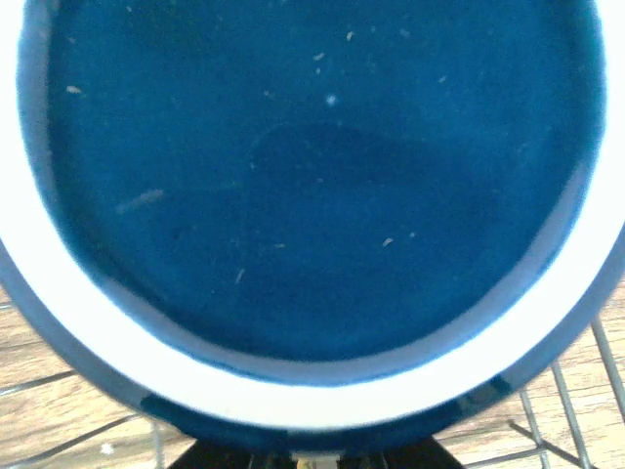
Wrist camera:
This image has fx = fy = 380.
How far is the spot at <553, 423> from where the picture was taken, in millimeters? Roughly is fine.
213
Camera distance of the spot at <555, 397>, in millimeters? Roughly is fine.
215
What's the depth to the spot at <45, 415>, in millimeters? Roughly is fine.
215
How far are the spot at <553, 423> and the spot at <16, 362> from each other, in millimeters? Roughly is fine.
311
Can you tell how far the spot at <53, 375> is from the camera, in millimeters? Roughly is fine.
219
